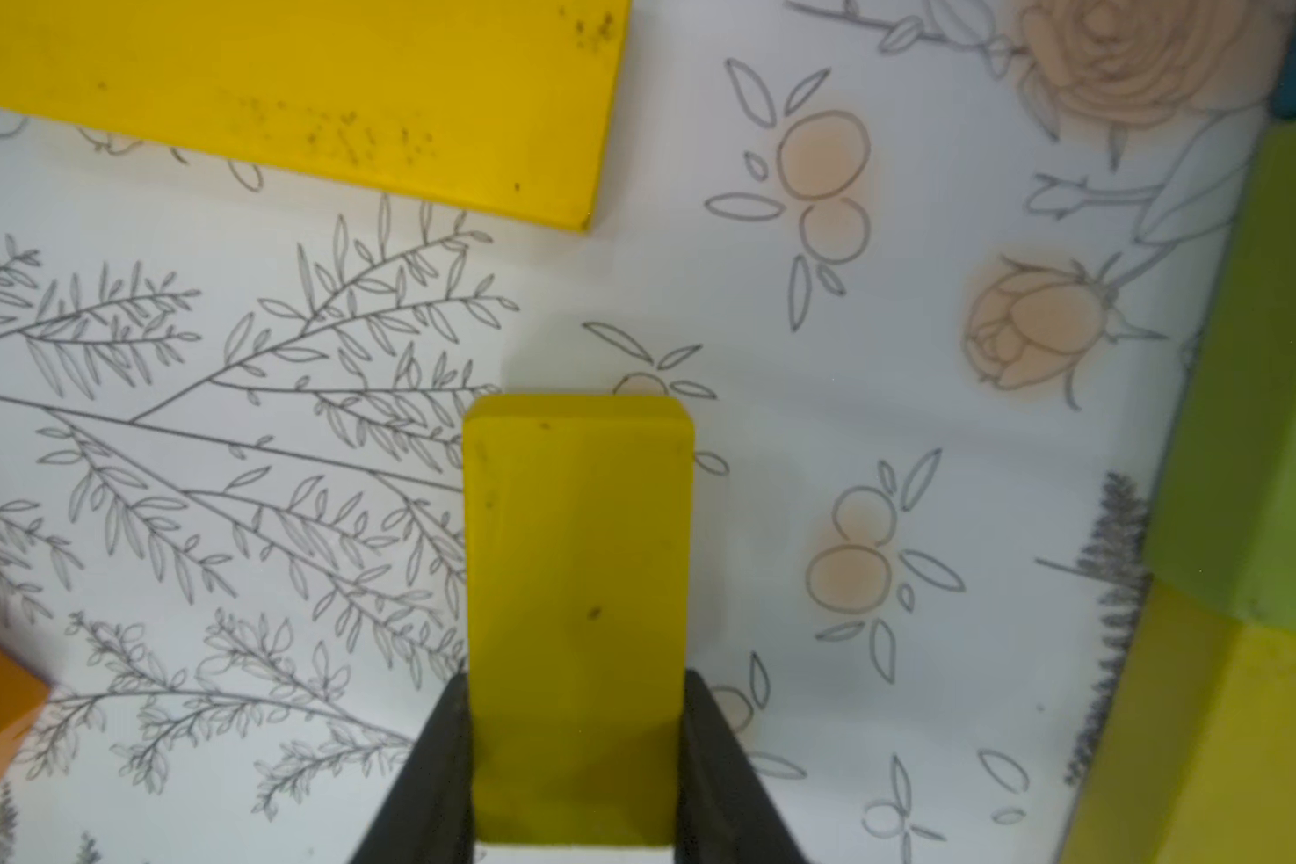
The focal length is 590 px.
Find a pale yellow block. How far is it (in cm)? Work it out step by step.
Pixel: (578, 468)
Opposite edges: (468, 618), (685, 620)
Size in pixels = sqrt((685 - 468)^2 + (620 - 618)^2) = 217 px
Real size: about 2.9 cm
Depth = focal length * real size / size in pixels = 590 * 2.9 / 217 = 7.9 cm
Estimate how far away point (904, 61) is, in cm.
8.2
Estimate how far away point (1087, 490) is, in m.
0.089
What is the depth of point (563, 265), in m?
0.090
